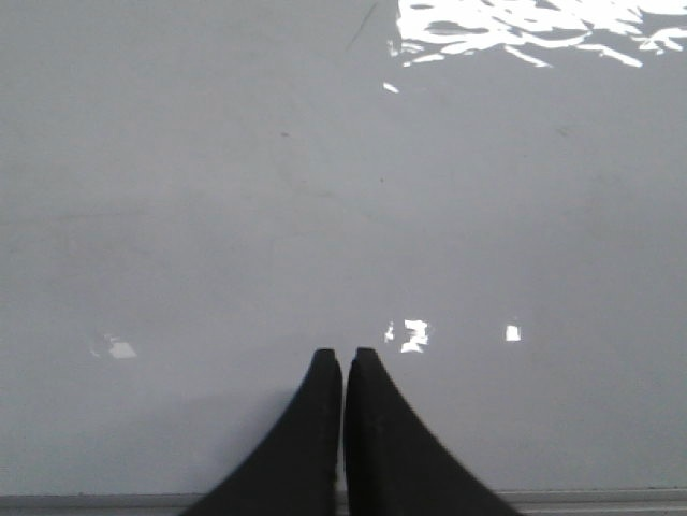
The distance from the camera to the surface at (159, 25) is 16.3 cm.
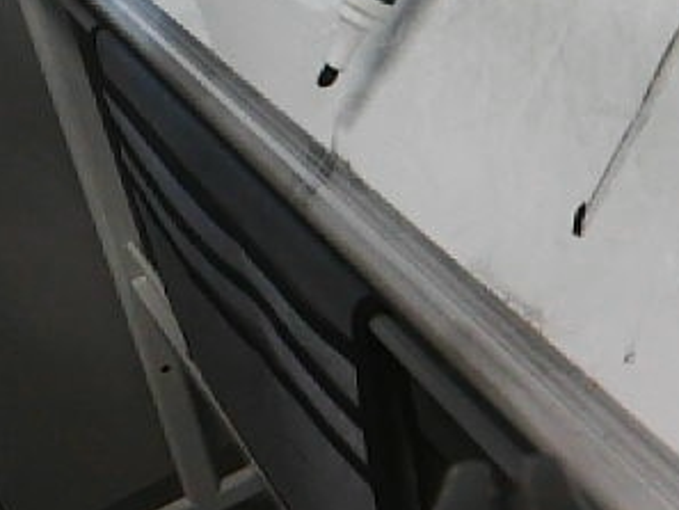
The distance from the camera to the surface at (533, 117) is 28.6 cm.
